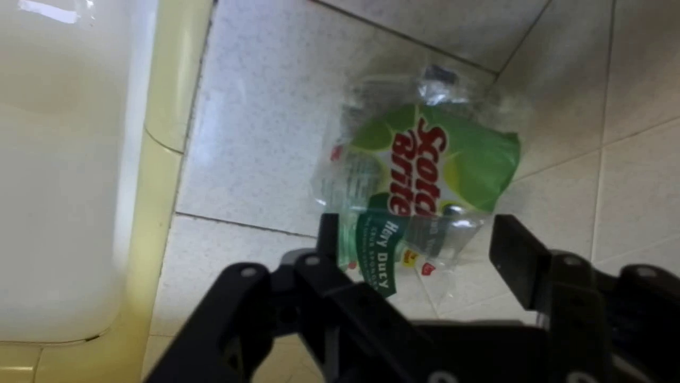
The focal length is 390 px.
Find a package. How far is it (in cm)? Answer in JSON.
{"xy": [416, 166], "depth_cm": 14.5}
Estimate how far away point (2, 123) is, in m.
0.154
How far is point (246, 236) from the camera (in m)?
0.194
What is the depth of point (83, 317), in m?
0.236
